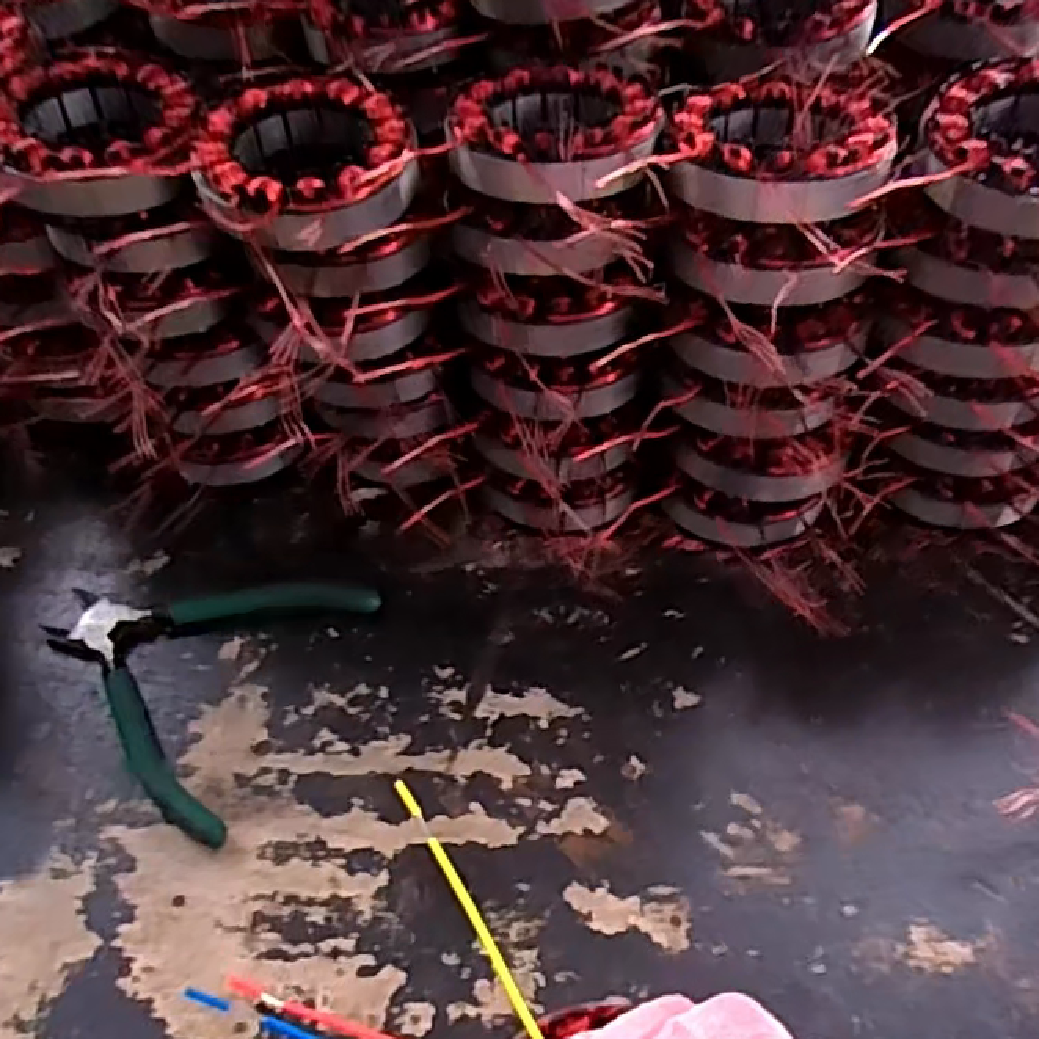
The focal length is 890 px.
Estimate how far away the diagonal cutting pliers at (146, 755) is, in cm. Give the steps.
Opposite edges: (79, 601), (380, 601)
Real span across the line of sight ≈ 13.8 cm
Span in pixels = 380 - 79 = 301 px
Distance from the camera = focal length × real span / span in pixels = 890 × 13.8 / 301 = 40.8 cm
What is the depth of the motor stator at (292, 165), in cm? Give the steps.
Opposite edges: (192, 173), (420, 173)
Real span across the line of sight ≈ 9.1 cm
Span in pixels = 420 - 192 = 228 px
Distance from the camera = focal length × real span / span in pixels = 890 × 9.1 / 228 = 35.5 cm
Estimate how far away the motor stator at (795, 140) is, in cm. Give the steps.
Opposite edges: (663, 146), (897, 146)
Real span across the line of sight ≈ 9.2 cm
Span in pixels = 897 - 663 = 234 px
Distance from the camera = focal length × real span / span in pixels = 890 × 9.2 / 234 = 35.0 cm
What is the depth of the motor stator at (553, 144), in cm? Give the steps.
Opposite edges: (445, 129), (660, 129)
Real span across the line of sight ≈ 8.7 cm
Span in pixels = 660 - 445 = 215 px
Distance from the camera = focal length × real span / span in pixels = 890 × 8.7 / 215 = 36.0 cm
